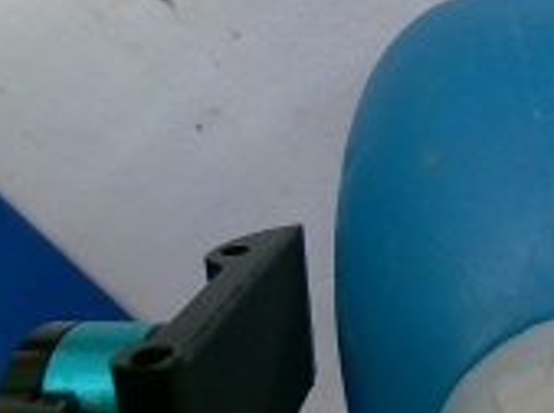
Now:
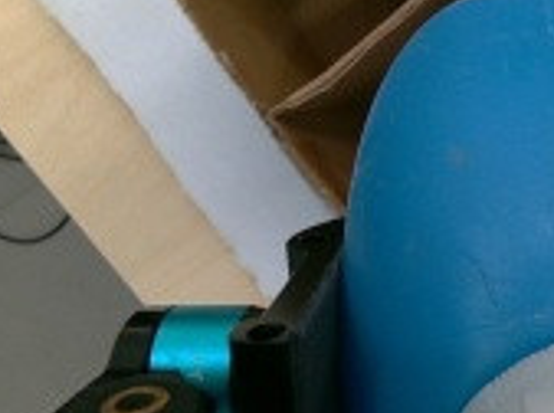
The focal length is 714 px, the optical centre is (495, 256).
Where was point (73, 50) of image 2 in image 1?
out of view
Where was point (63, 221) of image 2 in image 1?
out of view
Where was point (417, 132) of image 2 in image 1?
moved
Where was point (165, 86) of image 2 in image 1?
out of view
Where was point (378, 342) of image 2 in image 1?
on the gripper
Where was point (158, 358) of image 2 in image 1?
on the gripper
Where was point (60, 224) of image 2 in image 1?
out of view
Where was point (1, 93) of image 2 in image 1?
out of view
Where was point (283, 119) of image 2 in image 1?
out of view
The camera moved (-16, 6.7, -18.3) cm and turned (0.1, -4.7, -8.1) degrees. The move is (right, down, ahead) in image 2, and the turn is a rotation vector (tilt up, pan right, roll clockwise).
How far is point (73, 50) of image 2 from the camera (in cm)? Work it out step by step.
In image 1: out of view, so can't triangulate
Depth by eye ≈ 45.8 cm
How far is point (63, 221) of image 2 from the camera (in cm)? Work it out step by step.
In image 1: out of view, so can't triangulate
Depth by eye ≈ 120.5 cm
